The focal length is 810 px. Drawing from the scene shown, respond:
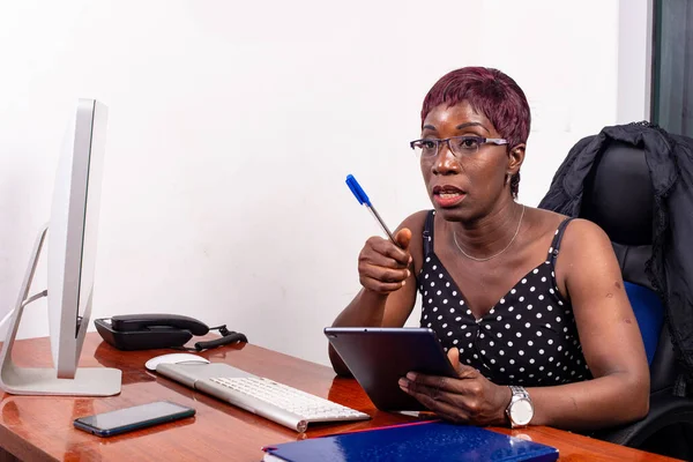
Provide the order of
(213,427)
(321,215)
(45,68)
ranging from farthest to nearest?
(321,215) → (45,68) → (213,427)

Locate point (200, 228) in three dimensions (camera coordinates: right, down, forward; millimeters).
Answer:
(-409, -8, 2277)

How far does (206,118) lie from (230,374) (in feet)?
3.23

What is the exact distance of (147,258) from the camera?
2.18 metres

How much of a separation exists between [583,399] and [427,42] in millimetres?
1777

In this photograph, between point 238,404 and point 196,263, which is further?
point 196,263

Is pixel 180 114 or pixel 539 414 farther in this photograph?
pixel 180 114

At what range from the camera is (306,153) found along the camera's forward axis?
250 centimetres

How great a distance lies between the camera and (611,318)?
1452 millimetres

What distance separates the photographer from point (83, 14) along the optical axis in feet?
6.66

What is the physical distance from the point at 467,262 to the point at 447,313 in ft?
0.38

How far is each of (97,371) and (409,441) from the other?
0.73 metres

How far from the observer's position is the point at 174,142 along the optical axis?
7.26 ft

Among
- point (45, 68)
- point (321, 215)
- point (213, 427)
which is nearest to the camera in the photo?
point (213, 427)

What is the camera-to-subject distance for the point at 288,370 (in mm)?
1627

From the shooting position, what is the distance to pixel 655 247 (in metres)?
1.71

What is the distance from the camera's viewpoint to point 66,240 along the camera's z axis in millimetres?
1243

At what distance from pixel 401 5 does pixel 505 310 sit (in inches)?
58.1

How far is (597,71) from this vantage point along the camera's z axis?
2.78 meters

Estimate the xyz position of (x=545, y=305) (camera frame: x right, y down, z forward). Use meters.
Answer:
(0.39, 0.15, 1.59)

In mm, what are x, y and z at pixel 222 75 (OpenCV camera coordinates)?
(-351, -439, 2299)

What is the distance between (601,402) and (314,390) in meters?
0.49

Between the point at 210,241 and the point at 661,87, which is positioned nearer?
the point at 210,241
